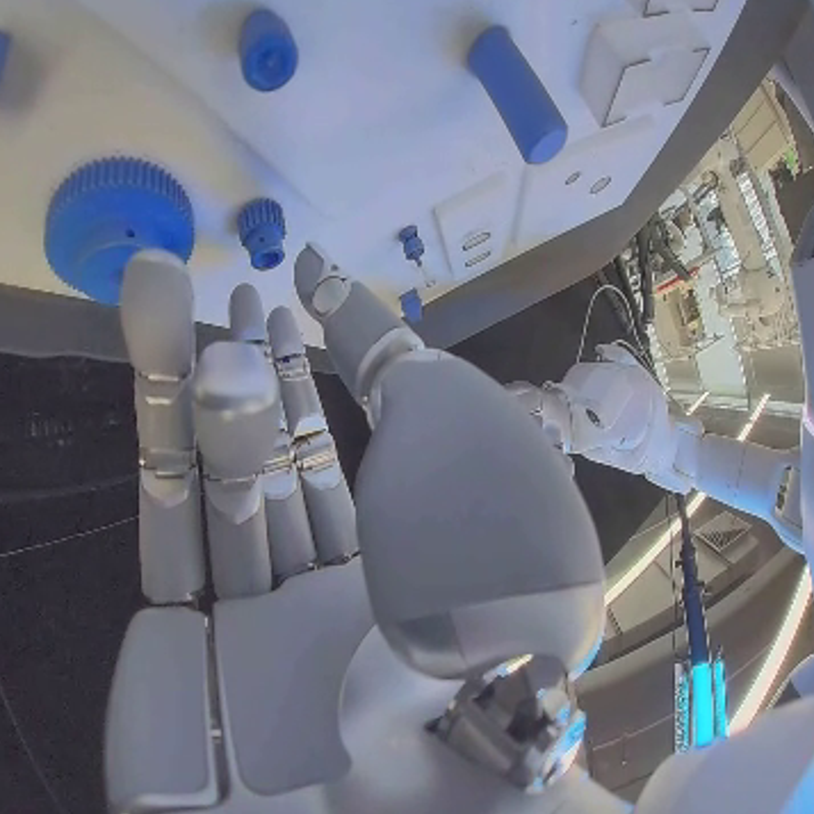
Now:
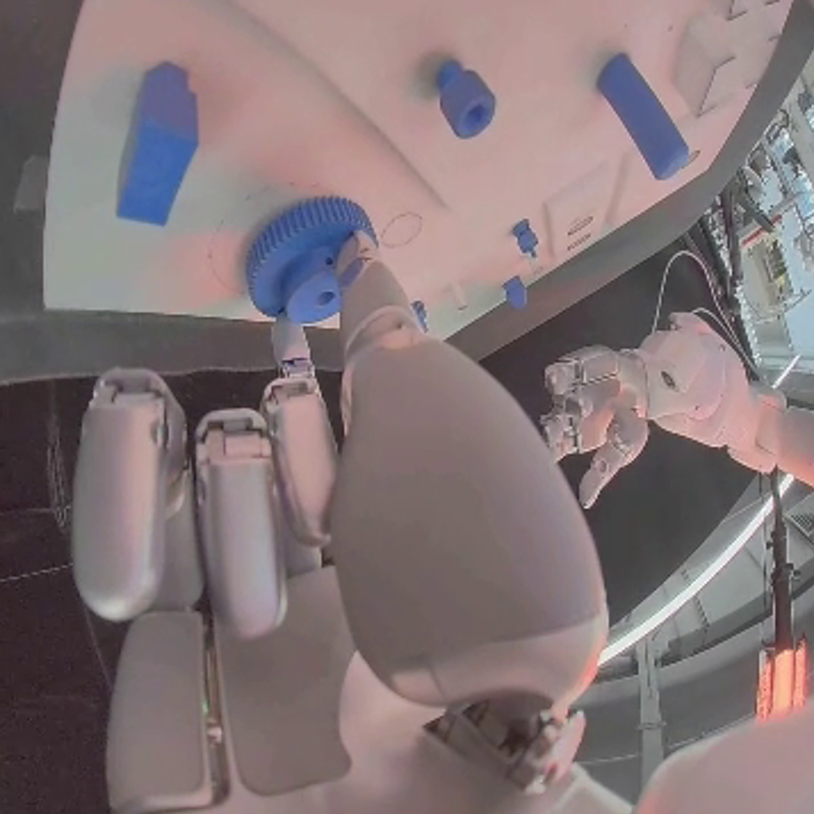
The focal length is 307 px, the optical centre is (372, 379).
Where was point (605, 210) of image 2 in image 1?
[507, 229]
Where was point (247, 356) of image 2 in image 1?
[105, 344]
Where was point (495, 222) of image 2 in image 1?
[376, 224]
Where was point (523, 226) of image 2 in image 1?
[409, 232]
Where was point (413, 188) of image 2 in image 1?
[261, 169]
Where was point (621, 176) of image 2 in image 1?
[521, 193]
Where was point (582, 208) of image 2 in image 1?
[477, 219]
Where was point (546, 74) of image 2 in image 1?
[399, 38]
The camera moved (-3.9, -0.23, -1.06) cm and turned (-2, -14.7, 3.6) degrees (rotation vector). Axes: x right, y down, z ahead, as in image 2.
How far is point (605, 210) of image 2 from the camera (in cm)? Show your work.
In image 1: (507, 229)
Lens distortion: too large to triangulate
Depth by eye ≈ 20.0 cm
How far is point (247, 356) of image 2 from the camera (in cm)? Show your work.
In image 1: (105, 344)
Lens distortion: too large to triangulate
Depth by eye ≈ 21.7 cm
